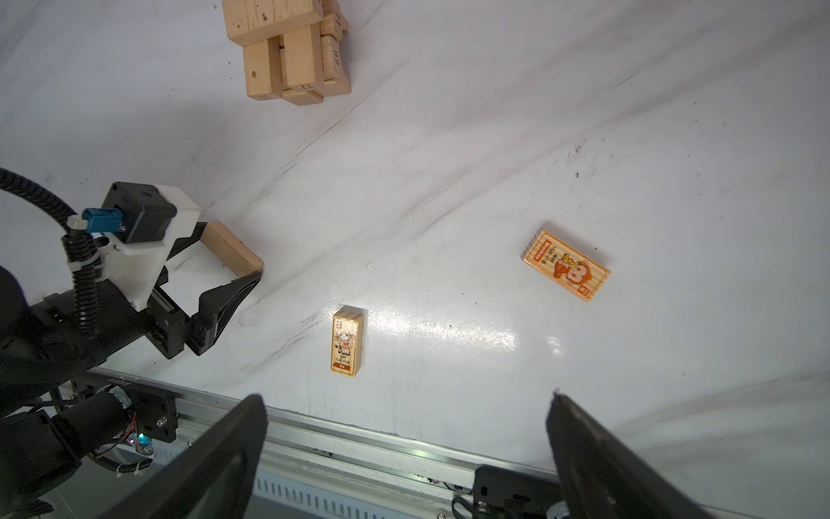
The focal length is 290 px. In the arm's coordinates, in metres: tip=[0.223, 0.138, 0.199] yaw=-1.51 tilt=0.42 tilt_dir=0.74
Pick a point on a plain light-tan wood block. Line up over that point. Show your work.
Plain light-tan wood block: at (257, 20)
Going straight down, the gripper lands at: (456, 274)
Offset right in the image ≈ -0.137 m
Offset up in the image ≈ 0.184 m
Image right, in the arm's axes = (cos(yaw), sin(yaw)) = (cos(-1.51), sin(-1.51)) = (0.061, -0.998)
Image up, in the arm's axes = (-sin(yaw), cos(yaw)) = (0.998, 0.061)
Move = offset right × image right + offset up × image up = -0.137 × (0.061, -0.998) + 0.184 × (0.998, 0.061) = (0.175, 0.148) m
Target = tip + move = (0.223, 0.138) + (0.175, 0.148) = (0.398, 0.286) m
Distance to move = √(0.175² + 0.148²) = 0.229 m
Lined up before the move (within 0.02 m)? 0.229 ≥ 0.02, so no
